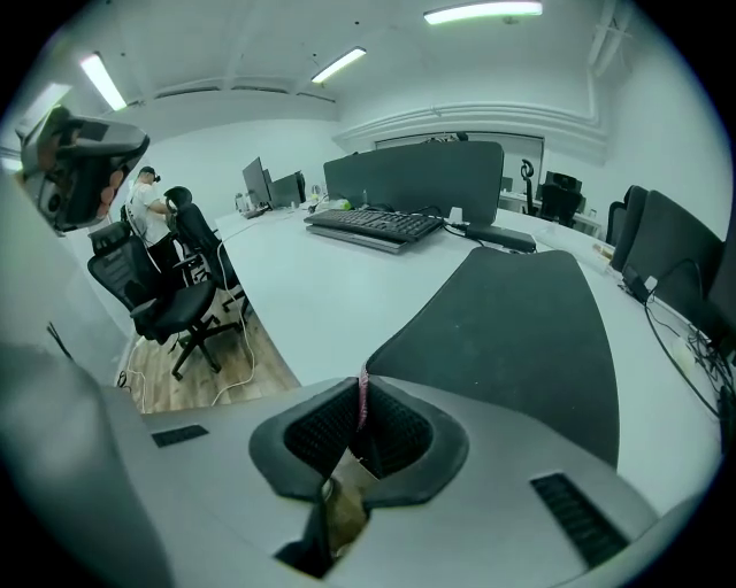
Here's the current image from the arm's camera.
| the table at [322, 300] ↔ the spot at [419, 278] distance (cm) | 15.2 |
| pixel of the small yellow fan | No small yellow fan in view |
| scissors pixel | Can't see any scissors |
| farthest of the spot at [373, 148] and the keyboard | spot at [373, 148] |
| desk mat (x, y) | [519, 334] |
